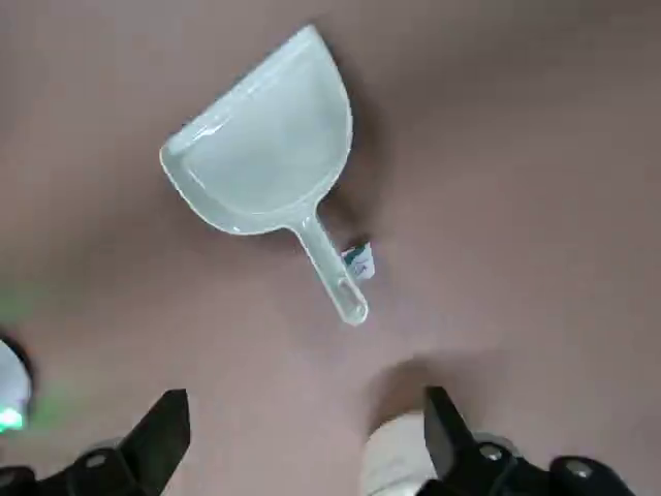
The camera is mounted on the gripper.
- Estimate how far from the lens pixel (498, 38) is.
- Close to 40.6 cm.
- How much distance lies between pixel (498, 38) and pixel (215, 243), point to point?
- roughly 39.5 cm
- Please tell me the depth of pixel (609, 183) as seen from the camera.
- It's about 42.1 cm away.
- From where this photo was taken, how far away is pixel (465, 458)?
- Pixel (465, 458) sits about 9.4 cm away.
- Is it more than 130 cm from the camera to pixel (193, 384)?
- no
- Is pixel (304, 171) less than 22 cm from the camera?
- no
